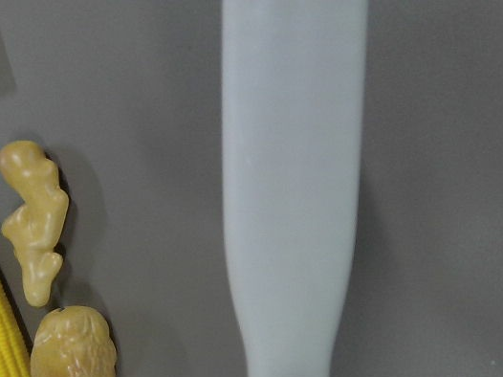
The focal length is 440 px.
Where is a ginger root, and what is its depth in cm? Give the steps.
Pixel: (34, 225)
Edges: (31, 142), (40, 306)
Size in the image = sqrt((40 - 31)**2 + (306 - 142)**2) = 164 px
Actual size ~ 13.6 cm
Distance = focal length * actual size / size in the image = 440 * 13.6 / 164 = 36.5 cm
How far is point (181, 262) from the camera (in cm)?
35.0
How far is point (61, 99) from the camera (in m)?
0.36
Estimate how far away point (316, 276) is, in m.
0.11
